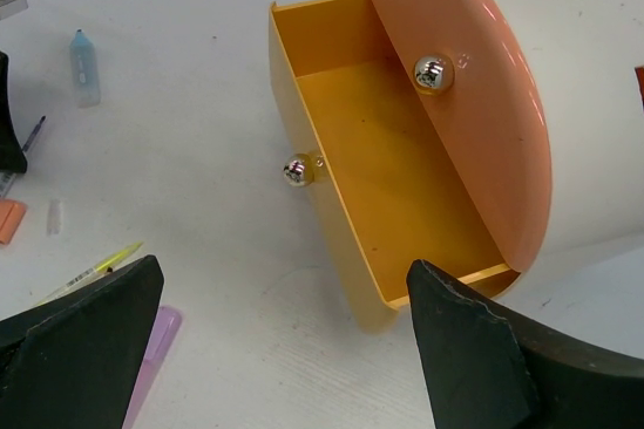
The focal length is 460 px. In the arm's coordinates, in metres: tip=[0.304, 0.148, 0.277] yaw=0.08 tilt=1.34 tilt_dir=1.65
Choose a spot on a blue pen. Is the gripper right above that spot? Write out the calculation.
Blue pen: at (9, 177)
Going straight down, the gripper lands at: (288, 374)
Error right in the image ~ -0.279 m
Error up in the image ~ 0.178 m
Image right, in the arm's axes = (cos(yaw), sin(yaw)) = (cos(0.08), sin(0.08)) = (0.997, 0.080)
Image up, in the arm's axes = (-sin(yaw), cos(yaw)) = (-0.080, 0.997)
Move = error right * image right + error up * image up = -0.279 * (0.997, 0.080) + 0.178 * (-0.080, 0.997) = (-0.292, 0.155) m
Goal = tip + move = (0.304, 0.148) + (-0.292, 0.155) = (0.012, 0.303) m
Length of the move = sqrt((-0.292)**2 + 0.155**2) = 0.331 m
Lined up (within 0.02 m)? 0.331 >= 0.02, so no
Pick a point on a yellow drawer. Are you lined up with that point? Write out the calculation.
Yellow drawer: at (392, 203)
Going straight down, the gripper lands at: (288, 374)
Error right in the image ~ 0.074 m
Error up in the image ~ 0.108 m
Image right, in the arm's axes = (cos(yaw), sin(yaw)) = (cos(0.08), sin(0.08)) = (0.997, 0.080)
Image up, in the arm's axes = (-sin(yaw), cos(yaw)) = (-0.080, 0.997)
Move = error right * image right + error up * image up = 0.074 * (0.997, 0.080) + 0.108 * (-0.080, 0.997) = (0.065, 0.114) m
Goal = tip + move = (0.304, 0.148) + (0.065, 0.114) = (0.369, 0.262) m
Length of the move = sqrt(0.065**2 + 0.114**2) = 0.131 m
Lined up (within 0.02 m)? 0.131 >= 0.02, so no
